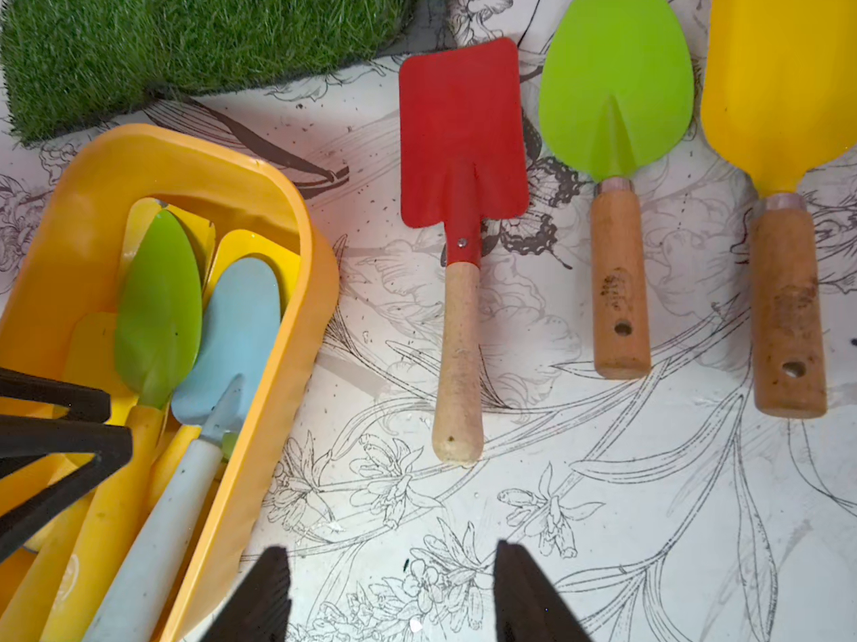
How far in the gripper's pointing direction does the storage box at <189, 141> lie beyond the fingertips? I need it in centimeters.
17.4 centimeters
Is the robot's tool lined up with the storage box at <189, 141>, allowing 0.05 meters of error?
no
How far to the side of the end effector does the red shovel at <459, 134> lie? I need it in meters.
right by 0.034 meters
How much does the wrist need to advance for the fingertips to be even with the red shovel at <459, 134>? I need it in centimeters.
19.7 centimeters
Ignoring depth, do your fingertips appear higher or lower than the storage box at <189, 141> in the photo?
lower
